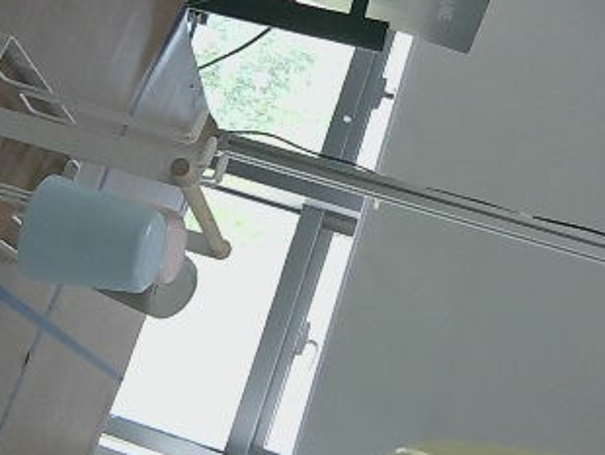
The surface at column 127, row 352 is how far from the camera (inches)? 50.1 in
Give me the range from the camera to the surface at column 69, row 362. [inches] 41.0 in
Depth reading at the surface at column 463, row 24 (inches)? 47.3 in
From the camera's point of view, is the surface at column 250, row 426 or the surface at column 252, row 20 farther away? The surface at column 250, row 426
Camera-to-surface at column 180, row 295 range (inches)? 29.7 in
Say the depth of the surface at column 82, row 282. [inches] 24.0 in
